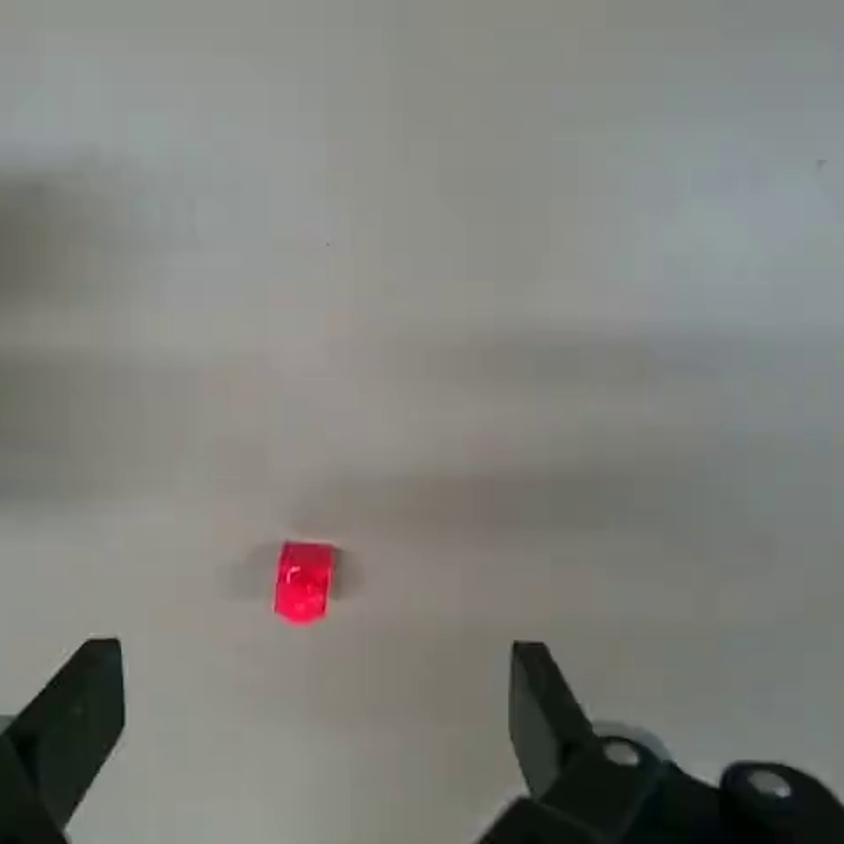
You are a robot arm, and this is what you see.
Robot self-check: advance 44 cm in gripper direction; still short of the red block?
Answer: nope
